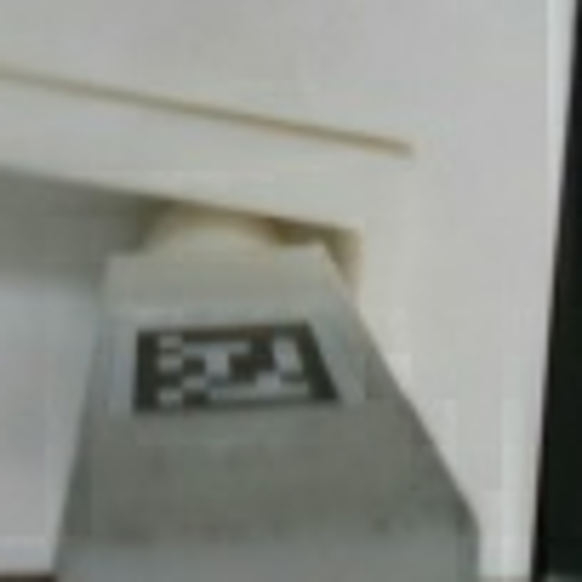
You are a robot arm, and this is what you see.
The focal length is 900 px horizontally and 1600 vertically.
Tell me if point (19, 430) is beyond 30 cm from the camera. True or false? false
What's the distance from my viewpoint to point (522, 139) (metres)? 0.127 m
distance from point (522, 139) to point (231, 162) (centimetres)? 4.0 cm
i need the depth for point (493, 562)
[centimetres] 13.5 cm
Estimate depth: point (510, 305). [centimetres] 13.0 cm
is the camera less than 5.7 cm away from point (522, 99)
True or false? false
